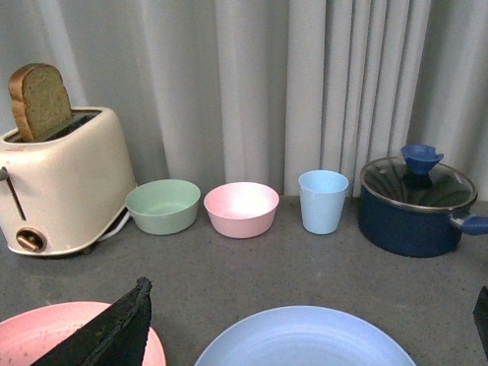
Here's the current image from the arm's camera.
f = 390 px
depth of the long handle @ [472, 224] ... 50.8 centimeters
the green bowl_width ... 10.9 centimeters
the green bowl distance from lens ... 66.3 centimeters
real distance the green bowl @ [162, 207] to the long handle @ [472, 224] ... 47.5 centimeters
